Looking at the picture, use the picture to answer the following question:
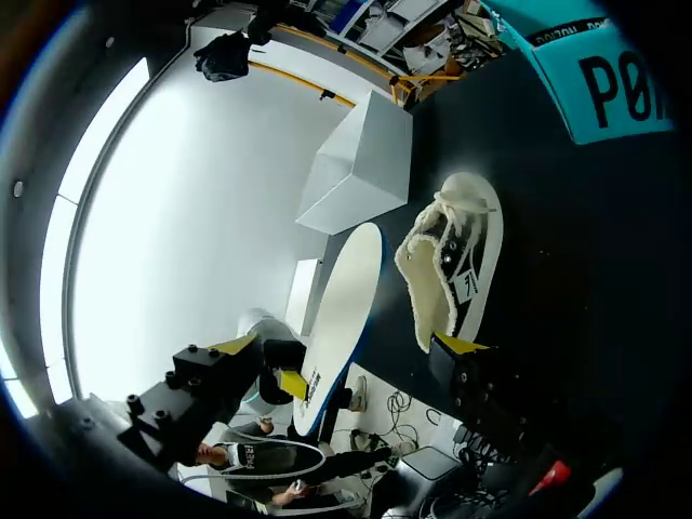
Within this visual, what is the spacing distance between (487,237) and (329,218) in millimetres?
462

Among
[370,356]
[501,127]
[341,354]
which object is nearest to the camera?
[341,354]

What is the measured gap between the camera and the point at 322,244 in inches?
66.05

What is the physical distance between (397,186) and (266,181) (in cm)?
128.7

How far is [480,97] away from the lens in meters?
0.317

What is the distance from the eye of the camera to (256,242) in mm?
1469

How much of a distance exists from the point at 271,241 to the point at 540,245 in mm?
1521

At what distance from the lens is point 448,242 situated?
0.778 ft

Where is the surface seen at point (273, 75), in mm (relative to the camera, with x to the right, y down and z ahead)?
(-639, -1543, 1383)

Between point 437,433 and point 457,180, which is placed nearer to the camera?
point 457,180

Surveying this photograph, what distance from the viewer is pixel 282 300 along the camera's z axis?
1.558m

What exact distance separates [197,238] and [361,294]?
151.3 centimetres

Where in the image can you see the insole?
(341,319)

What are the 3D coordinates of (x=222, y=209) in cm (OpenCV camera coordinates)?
(-85.7, -33.2, 135.3)

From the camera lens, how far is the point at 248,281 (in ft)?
4.755

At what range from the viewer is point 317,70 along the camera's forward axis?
1.481 metres

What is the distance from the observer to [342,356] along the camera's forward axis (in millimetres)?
174

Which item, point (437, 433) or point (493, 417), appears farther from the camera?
point (437, 433)
